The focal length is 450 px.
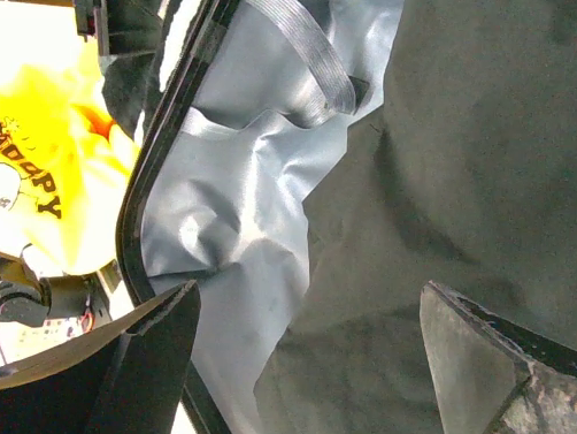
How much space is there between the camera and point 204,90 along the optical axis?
35.8cm

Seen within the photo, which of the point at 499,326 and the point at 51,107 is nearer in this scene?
the point at 499,326

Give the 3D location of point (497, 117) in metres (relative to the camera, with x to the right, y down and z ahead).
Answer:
(0.099, -0.047, 0.210)

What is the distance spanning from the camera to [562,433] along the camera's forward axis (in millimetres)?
60

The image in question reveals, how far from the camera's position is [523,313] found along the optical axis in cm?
19.3

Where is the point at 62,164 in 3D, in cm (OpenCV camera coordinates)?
(-30.3, -7.1, 61.9)

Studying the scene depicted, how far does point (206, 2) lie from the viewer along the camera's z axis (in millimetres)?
323

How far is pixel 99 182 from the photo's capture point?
0.580 m

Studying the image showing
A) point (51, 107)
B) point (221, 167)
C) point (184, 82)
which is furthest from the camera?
point (51, 107)

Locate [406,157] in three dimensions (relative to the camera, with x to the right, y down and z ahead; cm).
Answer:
(6.7, -3.4, 25.3)

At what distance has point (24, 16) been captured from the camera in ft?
2.259

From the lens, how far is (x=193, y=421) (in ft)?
0.984

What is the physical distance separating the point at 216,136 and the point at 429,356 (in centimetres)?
28.5

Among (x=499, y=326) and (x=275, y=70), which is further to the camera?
(x=275, y=70)

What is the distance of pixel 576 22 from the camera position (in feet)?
0.596

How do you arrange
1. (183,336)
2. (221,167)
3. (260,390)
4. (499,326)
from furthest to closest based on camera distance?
(221,167) → (260,390) → (183,336) → (499,326)

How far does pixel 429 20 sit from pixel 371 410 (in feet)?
0.657

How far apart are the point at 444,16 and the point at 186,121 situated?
219 mm

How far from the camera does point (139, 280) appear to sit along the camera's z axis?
383mm

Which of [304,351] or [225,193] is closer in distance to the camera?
[304,351]

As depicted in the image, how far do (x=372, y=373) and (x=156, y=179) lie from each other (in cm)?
24.6

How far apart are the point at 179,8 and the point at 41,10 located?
479 millimetres

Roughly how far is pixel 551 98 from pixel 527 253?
2.76 inches
